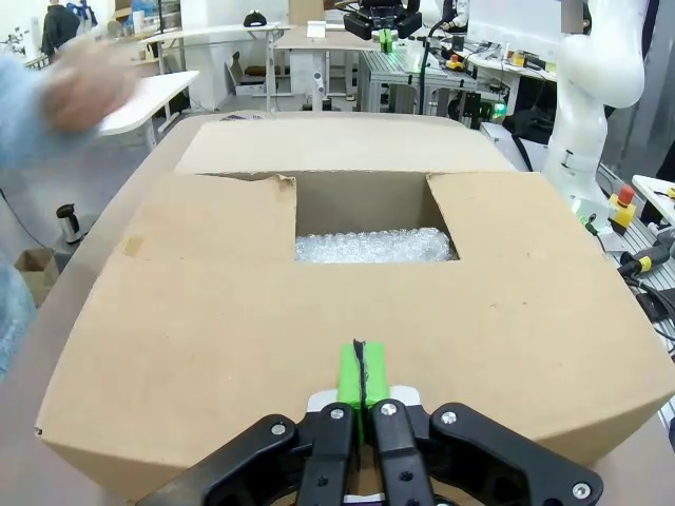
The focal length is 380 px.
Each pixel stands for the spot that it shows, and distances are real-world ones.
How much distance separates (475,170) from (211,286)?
262mm

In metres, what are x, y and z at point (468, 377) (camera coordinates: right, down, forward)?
(0.057, 0.052, 0.153)

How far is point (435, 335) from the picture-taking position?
0.566ft

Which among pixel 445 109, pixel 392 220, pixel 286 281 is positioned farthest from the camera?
pixel 445 109

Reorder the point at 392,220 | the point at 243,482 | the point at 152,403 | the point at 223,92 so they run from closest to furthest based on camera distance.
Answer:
the point at 243,482, the point at 152,403, the point at 392,220, the point at 223,92

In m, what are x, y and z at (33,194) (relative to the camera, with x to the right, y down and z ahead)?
(-2.300, -0.484, 2.217)

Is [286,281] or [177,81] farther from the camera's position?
[177,81]

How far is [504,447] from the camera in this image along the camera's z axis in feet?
0.27

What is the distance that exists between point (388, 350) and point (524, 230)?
0.525ft

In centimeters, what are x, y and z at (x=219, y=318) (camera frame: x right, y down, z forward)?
(-5.6, 2.9, 17.5)

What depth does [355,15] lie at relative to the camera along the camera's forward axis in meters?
0.51

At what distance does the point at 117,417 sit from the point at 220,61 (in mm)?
3868

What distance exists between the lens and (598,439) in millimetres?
155

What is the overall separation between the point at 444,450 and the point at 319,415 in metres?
0.04

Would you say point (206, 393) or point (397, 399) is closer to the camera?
point (397, 399)

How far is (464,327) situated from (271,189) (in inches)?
7.35

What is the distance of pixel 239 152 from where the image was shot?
1.138ft

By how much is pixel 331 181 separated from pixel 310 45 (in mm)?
1693

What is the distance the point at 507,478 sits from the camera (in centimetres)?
7.7

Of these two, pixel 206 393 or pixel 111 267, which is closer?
pixel 206 393

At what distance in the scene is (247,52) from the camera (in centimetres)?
354.7

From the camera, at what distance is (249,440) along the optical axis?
3.63 inches

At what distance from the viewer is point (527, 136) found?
1929 millimetres
